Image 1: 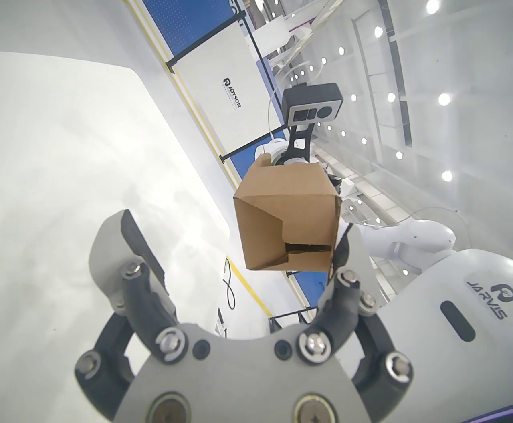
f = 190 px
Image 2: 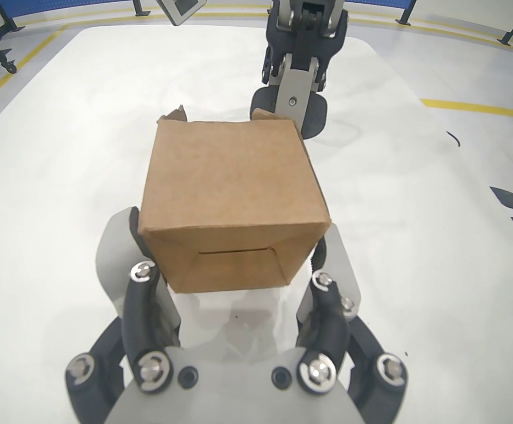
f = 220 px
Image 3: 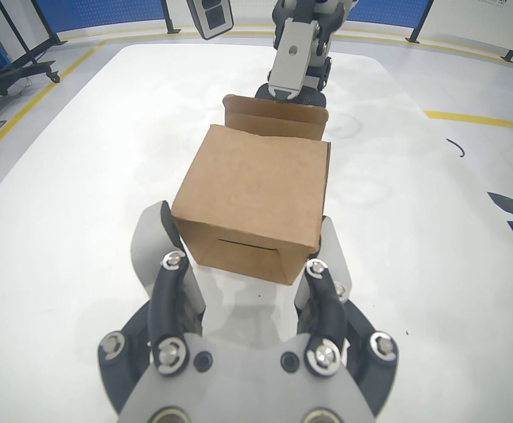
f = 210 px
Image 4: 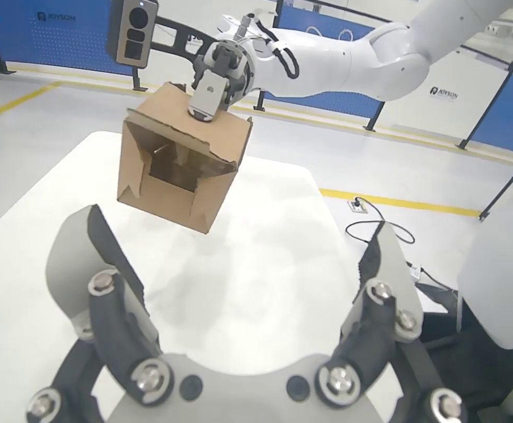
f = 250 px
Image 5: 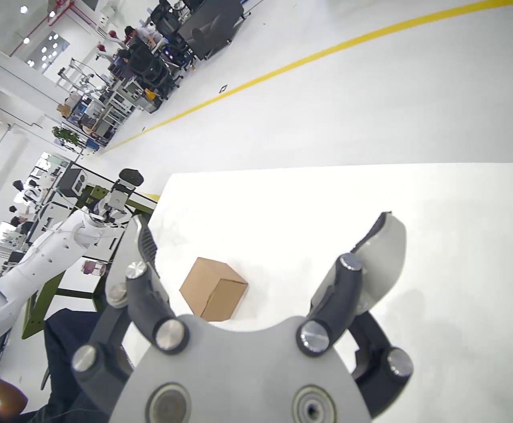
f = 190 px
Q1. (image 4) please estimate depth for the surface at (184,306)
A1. About 1.1 ft.

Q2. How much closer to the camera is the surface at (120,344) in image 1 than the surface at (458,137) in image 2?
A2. 4.2 ft.

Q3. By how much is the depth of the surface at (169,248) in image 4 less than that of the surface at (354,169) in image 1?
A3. 19.0 ft.

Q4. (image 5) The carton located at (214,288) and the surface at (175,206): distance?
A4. About 1.3 ft.

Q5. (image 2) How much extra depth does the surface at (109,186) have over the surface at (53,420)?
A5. About 0.3 ft.

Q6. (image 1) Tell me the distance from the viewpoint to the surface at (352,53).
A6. About 15.0 ft.

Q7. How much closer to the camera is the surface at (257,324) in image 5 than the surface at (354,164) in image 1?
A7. 19.3 ft.

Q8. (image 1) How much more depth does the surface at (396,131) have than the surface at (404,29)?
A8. About 4.0 ft.

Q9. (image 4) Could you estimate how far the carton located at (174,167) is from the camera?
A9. About 0.6 ft.

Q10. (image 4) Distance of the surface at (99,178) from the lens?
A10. About 1.6 ft.

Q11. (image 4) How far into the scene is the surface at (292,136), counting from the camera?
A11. About 8.5 ft.

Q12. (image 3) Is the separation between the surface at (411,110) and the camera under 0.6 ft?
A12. No.

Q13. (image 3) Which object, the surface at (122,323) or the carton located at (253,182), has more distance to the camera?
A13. The surface at (122,323).

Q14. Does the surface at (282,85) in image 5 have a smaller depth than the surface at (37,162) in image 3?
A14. No.

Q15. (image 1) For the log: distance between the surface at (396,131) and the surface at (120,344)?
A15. About 20.2 ft.

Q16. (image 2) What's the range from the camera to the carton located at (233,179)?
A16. About 0.3 ft.

